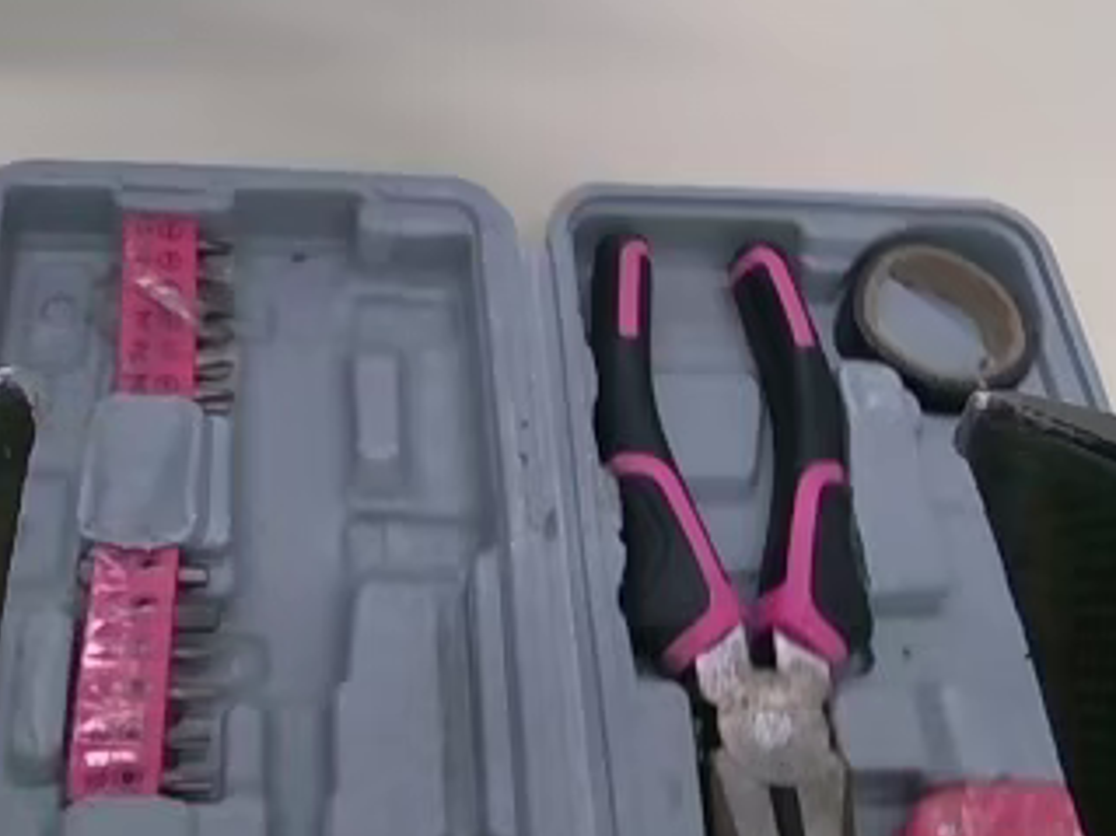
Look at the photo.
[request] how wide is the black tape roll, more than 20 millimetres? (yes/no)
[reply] Yes.
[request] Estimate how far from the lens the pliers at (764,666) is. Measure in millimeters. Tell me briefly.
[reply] I'd say 260 millimetres.
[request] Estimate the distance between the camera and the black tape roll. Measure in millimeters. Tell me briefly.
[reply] Roughly 314 millimetres from the viewpoint.
